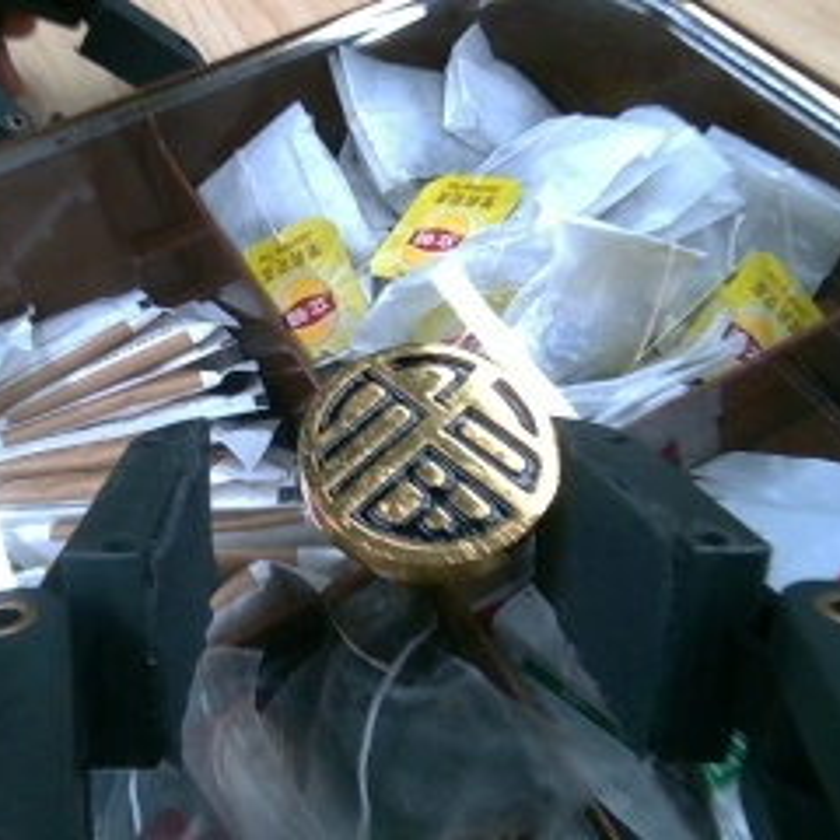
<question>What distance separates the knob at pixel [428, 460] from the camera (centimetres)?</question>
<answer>9.2 centimetres</answer>
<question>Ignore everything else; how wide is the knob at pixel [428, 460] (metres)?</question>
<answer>0.031 metres</answer>
